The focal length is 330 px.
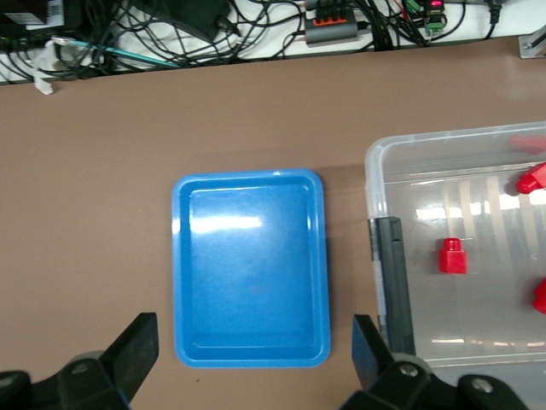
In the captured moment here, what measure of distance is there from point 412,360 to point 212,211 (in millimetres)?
508

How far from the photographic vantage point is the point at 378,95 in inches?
23.64

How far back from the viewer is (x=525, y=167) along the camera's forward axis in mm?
569

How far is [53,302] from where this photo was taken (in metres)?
0.613

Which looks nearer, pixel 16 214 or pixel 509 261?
pixel 509 261

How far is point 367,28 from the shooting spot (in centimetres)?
61.2

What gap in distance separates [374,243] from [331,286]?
7.42 inches

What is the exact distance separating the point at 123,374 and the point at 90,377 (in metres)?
0.019

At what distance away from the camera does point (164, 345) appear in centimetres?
59.4

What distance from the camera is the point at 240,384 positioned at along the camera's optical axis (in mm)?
579

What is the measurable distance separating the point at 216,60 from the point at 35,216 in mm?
459

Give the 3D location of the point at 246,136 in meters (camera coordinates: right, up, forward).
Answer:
(-0.053, 0.134, 0.612)

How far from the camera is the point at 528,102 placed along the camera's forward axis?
1.902 feet

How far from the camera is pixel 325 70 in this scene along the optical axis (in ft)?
2.004

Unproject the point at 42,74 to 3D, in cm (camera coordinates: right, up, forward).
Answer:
(-45.5, 26.1, 63.8)

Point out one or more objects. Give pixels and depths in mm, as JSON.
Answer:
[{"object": "power strip", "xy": [336, 26], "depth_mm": 590}]

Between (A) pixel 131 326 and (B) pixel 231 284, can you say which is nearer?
(A) pixel 131 326
